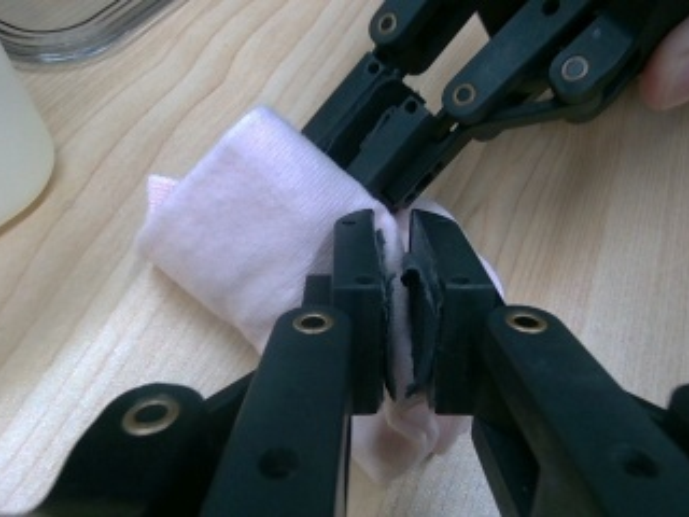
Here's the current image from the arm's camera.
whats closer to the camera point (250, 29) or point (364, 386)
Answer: I'd say point (364, 386).
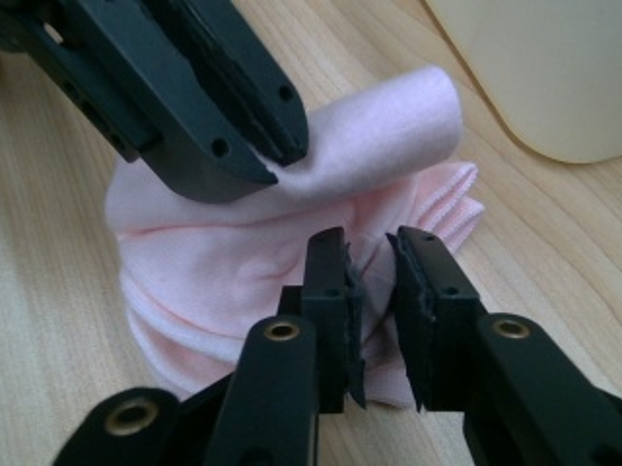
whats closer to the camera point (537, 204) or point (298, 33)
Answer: I'd say point (537, 204).
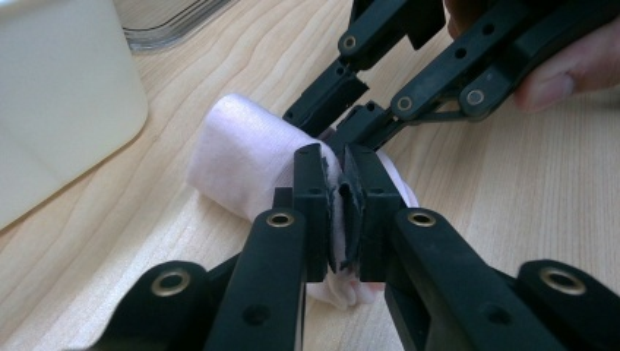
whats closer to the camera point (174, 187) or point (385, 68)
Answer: I'd say point (174, 187).
